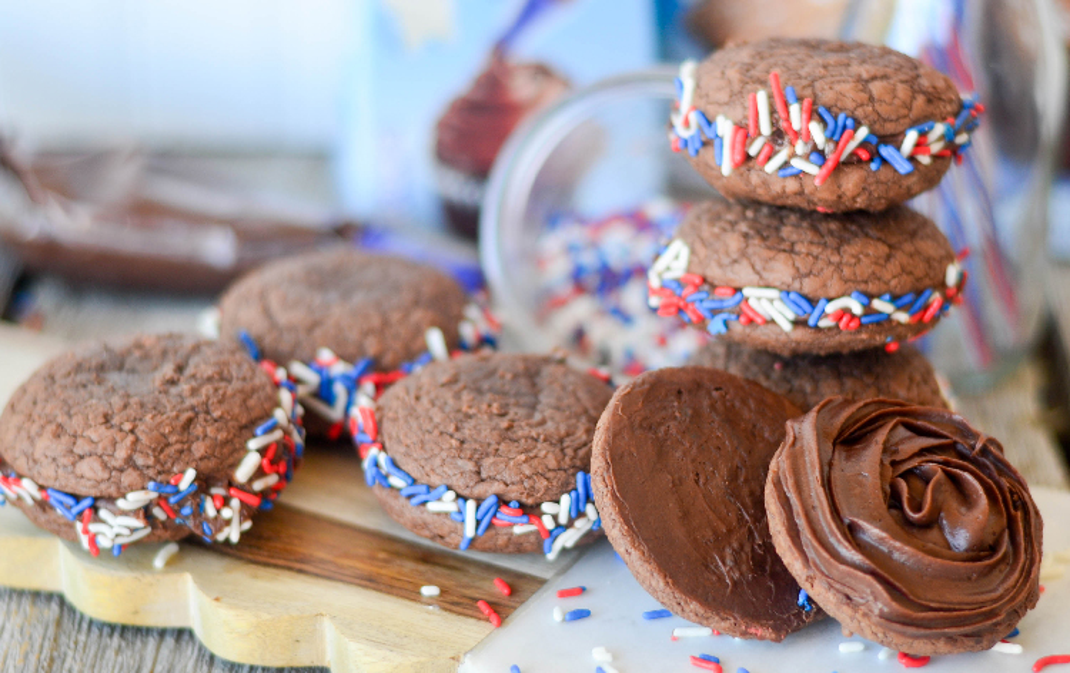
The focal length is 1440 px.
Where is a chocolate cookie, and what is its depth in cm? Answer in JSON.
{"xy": [808, 275], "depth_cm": 31.2}
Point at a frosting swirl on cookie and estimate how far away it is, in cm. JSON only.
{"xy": [906, 523], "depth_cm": 29.6}
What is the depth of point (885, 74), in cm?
31.0
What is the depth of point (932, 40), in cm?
39.9
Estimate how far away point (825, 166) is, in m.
0.304
